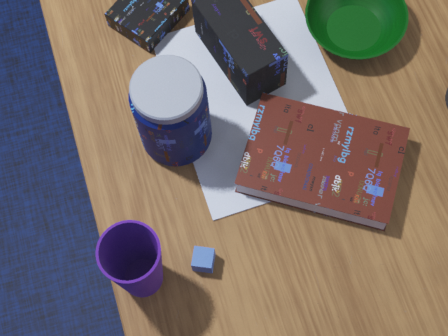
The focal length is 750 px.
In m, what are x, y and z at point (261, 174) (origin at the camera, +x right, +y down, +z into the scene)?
(0.045, 0.008, 0.891)

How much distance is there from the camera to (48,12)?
1027 mm

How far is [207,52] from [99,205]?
25.0 cm

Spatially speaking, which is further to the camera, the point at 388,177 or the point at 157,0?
the point at 157,0

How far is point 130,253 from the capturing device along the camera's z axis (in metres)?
0.862

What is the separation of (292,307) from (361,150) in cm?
20.5

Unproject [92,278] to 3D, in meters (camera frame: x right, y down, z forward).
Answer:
(-0.270, 0.227, 1.541)

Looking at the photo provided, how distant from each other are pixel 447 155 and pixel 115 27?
462 mm

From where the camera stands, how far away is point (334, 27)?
3.267 ft

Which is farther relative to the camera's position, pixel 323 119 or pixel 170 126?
pixel 323 119

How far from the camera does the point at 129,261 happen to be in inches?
34.51

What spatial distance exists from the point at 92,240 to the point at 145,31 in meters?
0.705

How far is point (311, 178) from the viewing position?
88.6 centimetres

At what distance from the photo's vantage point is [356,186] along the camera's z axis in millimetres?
880

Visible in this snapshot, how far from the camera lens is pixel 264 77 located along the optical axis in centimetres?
91.5

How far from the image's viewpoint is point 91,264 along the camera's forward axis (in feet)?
5.093

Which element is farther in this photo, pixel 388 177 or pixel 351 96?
pixel 351 96

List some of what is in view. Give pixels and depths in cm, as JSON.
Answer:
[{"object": "bowl", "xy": [357, 26], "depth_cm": 99.5}, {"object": "box", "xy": [241, 46], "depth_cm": 90.3}]
